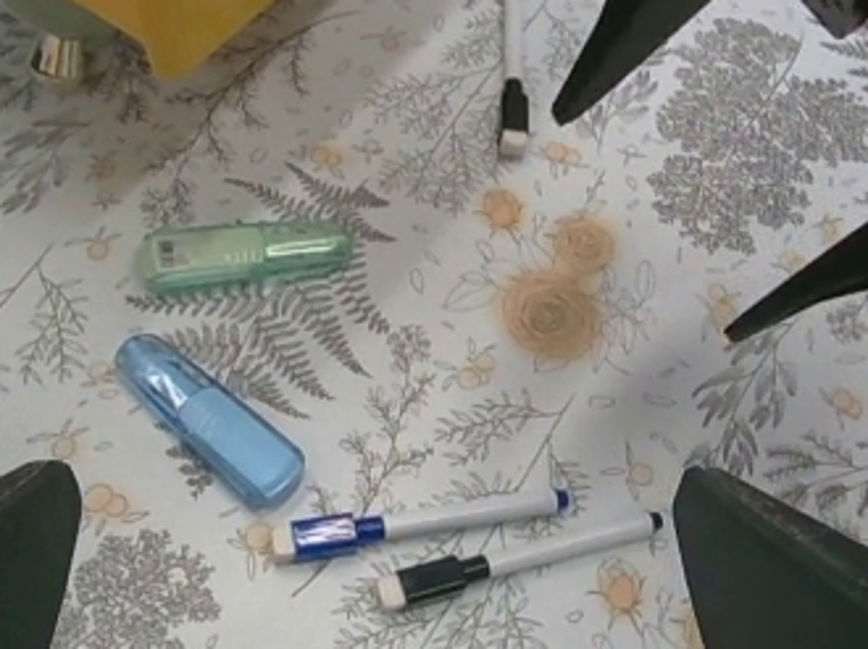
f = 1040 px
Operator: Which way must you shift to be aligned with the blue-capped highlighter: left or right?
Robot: Left.
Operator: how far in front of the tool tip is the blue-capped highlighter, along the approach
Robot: 129mm.
